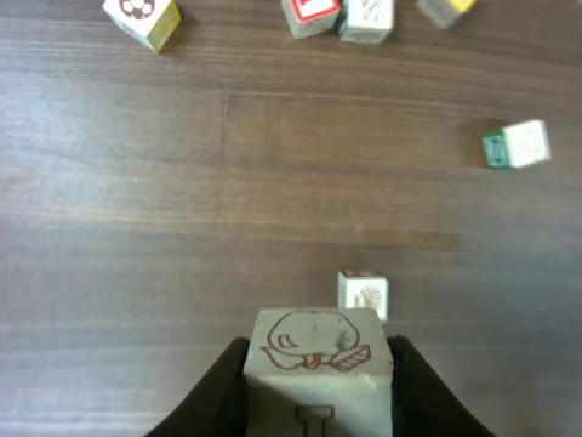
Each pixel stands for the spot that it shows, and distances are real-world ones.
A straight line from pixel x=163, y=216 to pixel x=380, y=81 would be 18.6 centimetres long.
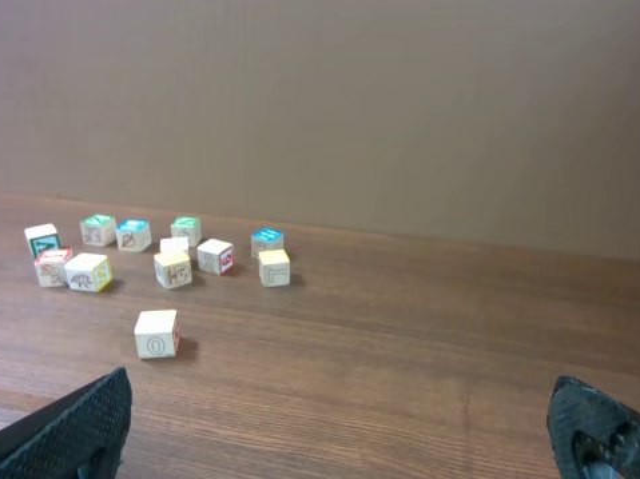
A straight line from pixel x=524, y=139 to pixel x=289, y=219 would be 34.4 centimetres long.
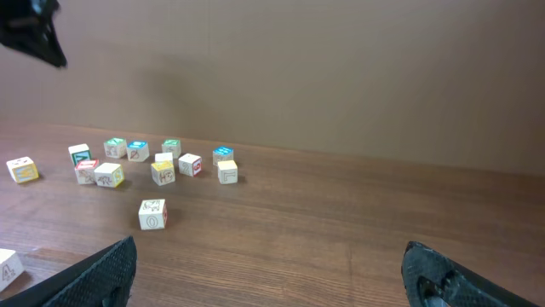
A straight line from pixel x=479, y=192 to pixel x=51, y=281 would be 62.5 centimetres long.
